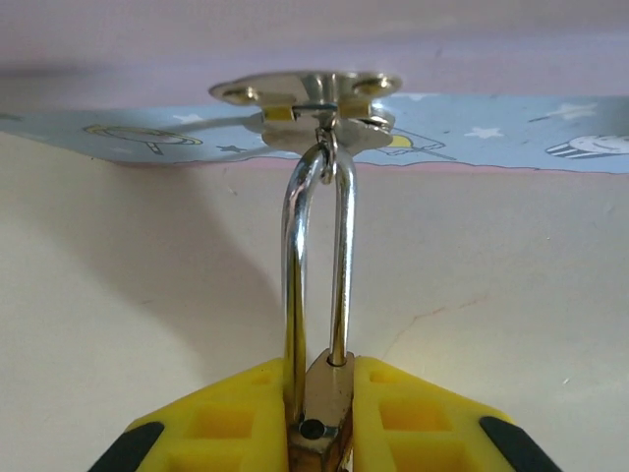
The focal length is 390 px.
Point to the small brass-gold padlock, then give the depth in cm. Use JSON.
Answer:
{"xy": [327, 393], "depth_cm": 8.2}

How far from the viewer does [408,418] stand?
0.236 ft

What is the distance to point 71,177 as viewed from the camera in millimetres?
129

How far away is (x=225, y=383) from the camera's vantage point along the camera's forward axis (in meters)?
0.078

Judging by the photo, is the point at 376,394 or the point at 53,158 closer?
the point at 376,394

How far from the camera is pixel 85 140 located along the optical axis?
9.0 centimetres

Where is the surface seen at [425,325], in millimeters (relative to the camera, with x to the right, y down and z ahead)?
(30, 25, 105)

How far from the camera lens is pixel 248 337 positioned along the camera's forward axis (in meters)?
0.115

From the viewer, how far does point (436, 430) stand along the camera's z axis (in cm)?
6.9

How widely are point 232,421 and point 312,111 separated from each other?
5.8 centimetres

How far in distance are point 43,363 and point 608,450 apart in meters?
0.170

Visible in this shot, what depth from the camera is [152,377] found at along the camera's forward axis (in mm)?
122

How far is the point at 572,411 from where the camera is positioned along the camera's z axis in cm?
9.7

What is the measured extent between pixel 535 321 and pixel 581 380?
18 millimetres

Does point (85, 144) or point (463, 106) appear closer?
point (463, 106)

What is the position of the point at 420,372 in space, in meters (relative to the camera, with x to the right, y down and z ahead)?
(0.029, 0.037, 0.105)

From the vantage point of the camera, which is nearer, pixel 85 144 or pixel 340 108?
pixel 340 108

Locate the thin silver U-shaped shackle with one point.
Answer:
[339, 256]

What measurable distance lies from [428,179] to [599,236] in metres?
0.044
